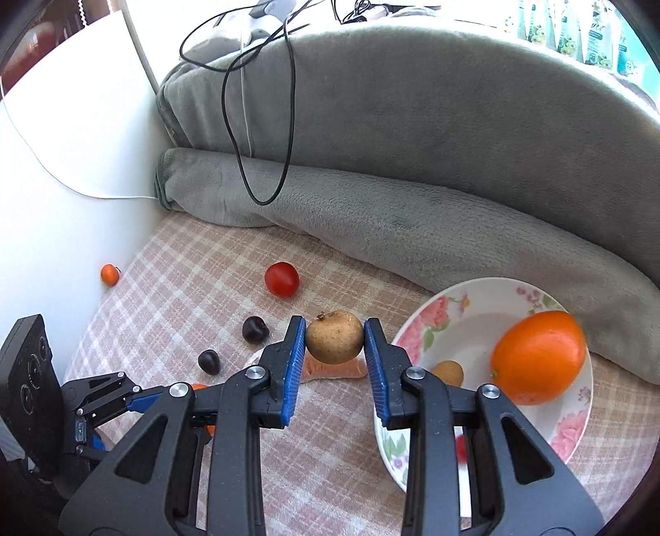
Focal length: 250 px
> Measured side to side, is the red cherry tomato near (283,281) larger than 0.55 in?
yes
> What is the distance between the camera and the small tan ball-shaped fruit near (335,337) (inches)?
4.3 in
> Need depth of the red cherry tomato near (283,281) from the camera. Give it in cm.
22.2 cm
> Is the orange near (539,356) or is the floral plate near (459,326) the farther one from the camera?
the floral plate
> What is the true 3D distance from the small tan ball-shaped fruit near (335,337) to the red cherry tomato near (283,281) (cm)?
12.3 cm
